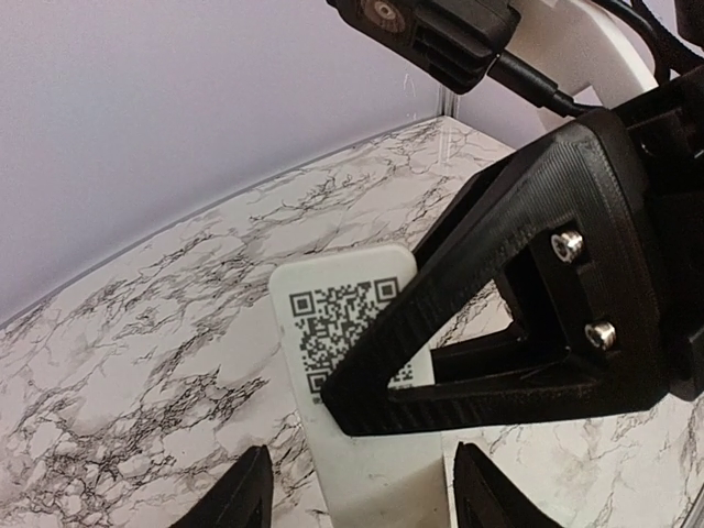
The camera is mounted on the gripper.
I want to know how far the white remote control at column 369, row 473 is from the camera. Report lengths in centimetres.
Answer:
8.9
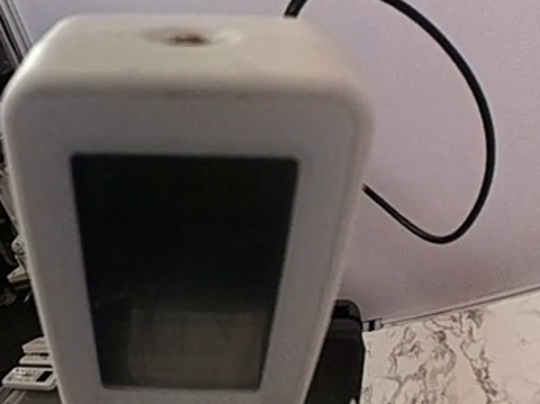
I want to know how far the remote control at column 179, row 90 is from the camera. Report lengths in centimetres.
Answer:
4.6
